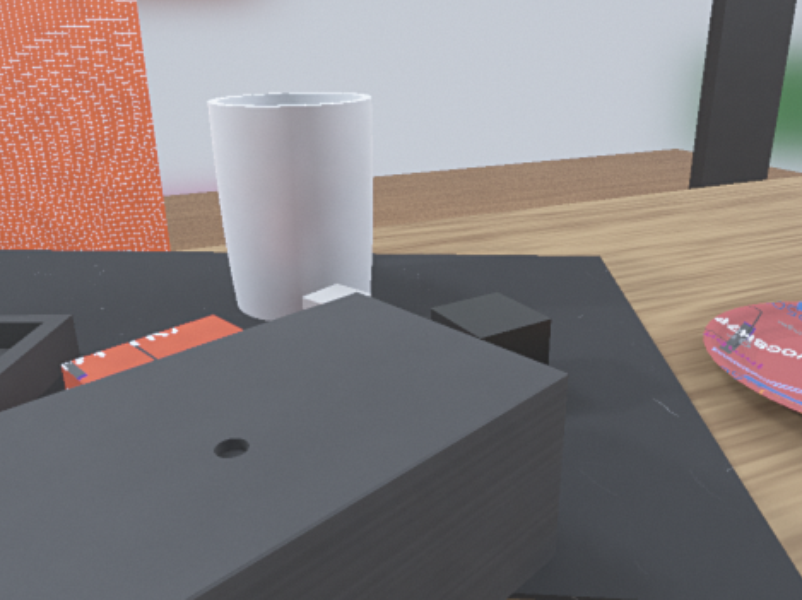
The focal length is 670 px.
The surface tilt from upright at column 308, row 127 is 0°.
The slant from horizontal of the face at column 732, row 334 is 24°.
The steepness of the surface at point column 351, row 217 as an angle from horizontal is 88°.
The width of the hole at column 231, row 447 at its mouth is 0.8 cm.
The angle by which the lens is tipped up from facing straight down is 68°.
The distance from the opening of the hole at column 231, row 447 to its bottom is 0.3 cm.
